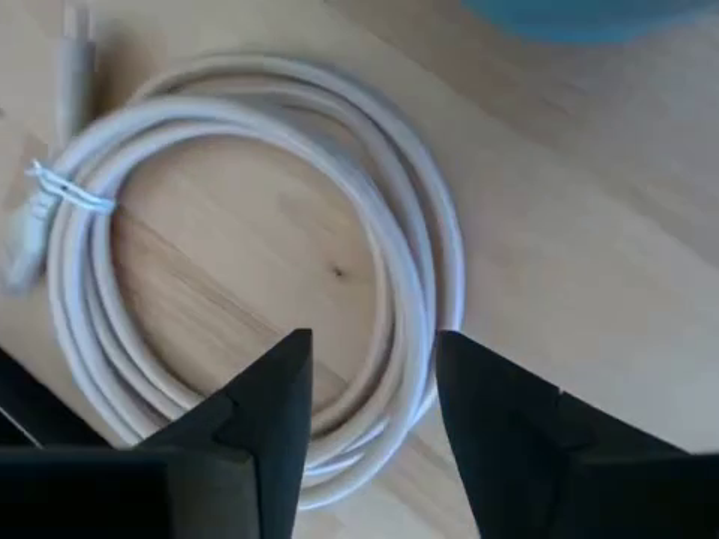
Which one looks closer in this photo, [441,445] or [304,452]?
[304,452]

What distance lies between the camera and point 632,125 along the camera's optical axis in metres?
0.13

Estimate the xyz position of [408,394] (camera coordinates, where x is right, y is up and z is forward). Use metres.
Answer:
(0.015, -0.039, 0.152)

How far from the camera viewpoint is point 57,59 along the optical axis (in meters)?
0.16

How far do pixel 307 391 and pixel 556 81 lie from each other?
0.10 m

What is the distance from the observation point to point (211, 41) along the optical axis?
15.1cm

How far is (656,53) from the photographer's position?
0.406 ft

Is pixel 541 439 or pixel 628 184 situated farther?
pixel 628 184

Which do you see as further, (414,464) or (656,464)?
(414,464)

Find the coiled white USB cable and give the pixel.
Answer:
(249, 247)

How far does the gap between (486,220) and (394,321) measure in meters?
0.04

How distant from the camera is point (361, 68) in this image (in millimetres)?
142

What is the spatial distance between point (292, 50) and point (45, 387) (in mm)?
175

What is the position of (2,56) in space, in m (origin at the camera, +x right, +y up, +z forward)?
(-0.134, 0.080, 0.173)

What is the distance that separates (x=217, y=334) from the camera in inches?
6.77

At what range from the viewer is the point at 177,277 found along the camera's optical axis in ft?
0.56

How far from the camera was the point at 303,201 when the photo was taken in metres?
0.15

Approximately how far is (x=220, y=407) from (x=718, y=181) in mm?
131
